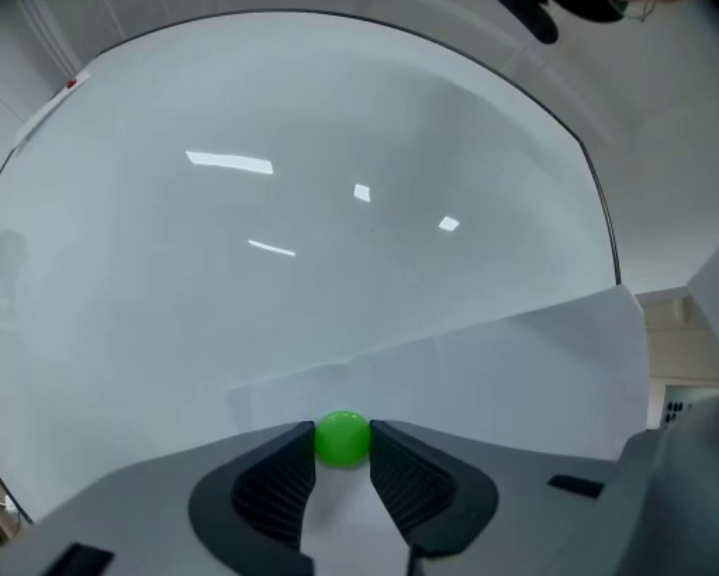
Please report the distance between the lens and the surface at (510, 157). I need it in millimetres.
175
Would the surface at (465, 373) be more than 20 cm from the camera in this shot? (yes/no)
no
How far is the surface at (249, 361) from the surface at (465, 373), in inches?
5
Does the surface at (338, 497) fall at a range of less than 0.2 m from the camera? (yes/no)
yes
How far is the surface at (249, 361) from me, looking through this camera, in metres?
0.09
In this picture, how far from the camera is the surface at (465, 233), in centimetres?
14
